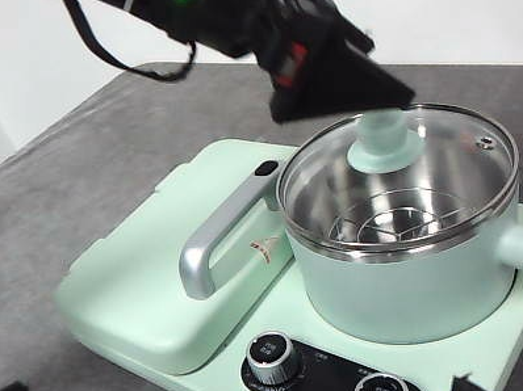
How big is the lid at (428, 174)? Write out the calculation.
True size ≈ 15.3 cm
Edge pixels: (283, 208), (516, 155)
Size in the image = √((516 - 283)² + (208 - 155)²) = 239 px
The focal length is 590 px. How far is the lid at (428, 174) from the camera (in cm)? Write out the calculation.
Depth = focal length · true size / size in the image = 590 · 15.3 / 239 = 37.8 cm
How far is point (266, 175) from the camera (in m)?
0.477
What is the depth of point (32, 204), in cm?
82.2
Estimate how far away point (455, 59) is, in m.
0.775
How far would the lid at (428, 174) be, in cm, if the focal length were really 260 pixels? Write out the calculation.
Depth = focal length · true size / size in the image = 260 · 15.3 / 239 = 16.6 cm
